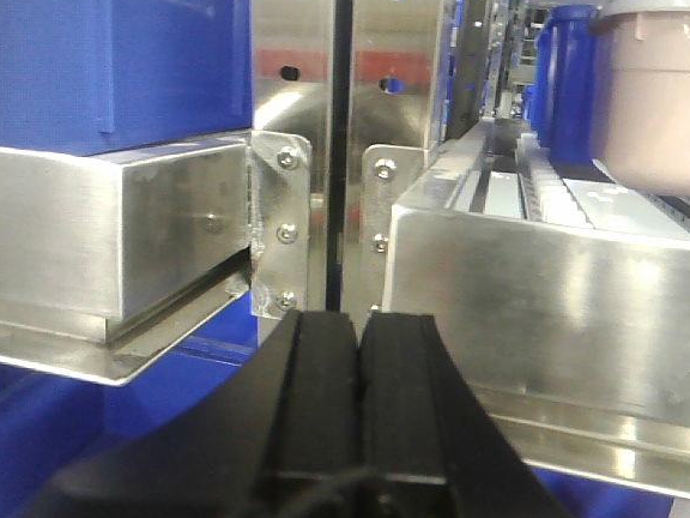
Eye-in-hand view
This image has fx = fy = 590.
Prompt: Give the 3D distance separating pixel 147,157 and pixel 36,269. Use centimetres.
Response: Roughly 7.1 centimetres in a straight line.

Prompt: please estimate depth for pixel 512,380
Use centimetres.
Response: Close to 23.9 centimetres.

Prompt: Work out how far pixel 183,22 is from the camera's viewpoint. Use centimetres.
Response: Approximately 46.1 centimetres.

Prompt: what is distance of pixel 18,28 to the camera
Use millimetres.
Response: It's roughly 319 millimetres from the lens.

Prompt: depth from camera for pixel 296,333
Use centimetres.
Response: I'd estimate 10.8 centimetres.

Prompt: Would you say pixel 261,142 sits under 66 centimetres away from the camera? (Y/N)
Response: Y.

